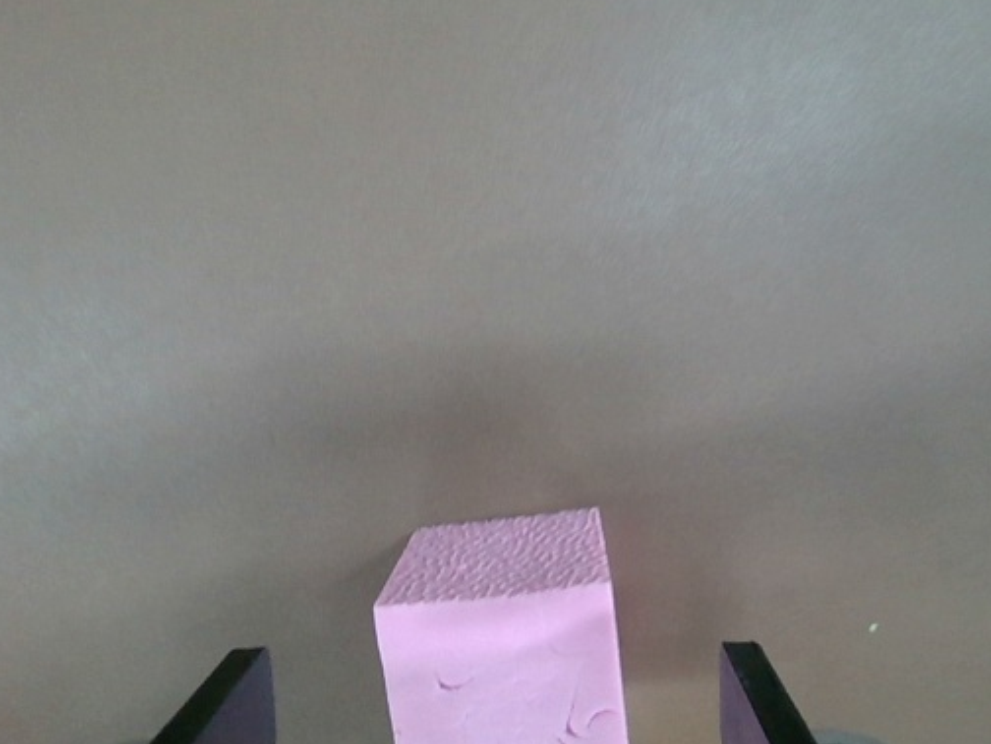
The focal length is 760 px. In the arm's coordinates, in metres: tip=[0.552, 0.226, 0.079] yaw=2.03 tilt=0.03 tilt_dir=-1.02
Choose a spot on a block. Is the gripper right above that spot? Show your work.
Block: pixel (496, 622)
Where the gripper would land: (506, 610)
Gap right in the image ≈ -0.003 m
Gap up in the image ≈ -0.003 m
Image right, in the arm's axes = (cos(yaw), sin(yaw)) = (cos(2.03), sin(2.03)) = (-0.443, 0.896)
Image up, in the arm's axes = (-sin(yaw), cos(yaw)) = (-0.896, -0.443)
Move = gap right × image right + gap up × image up = -0.003 × (-0.443, 0.896) + (-0.003) × (-0.896, -0.443) = (0.004, -0.001) m
Target = tip + move = (0.552, 0.226) + (0.004, -0.001) = (0.556, 0.225) m
Distance to move = √(0.004² + (-0.001)²) = 0.004 m
Lined up (within 0.02 m)? 0.004 < 0.02, so yes
